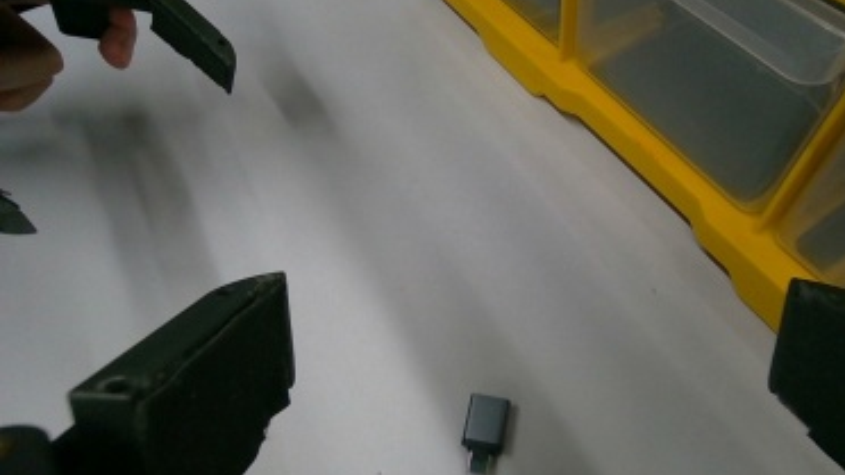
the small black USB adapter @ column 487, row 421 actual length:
1.0 inches
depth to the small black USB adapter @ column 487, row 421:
6.9 inches
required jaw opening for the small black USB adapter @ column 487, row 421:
0.6 inches
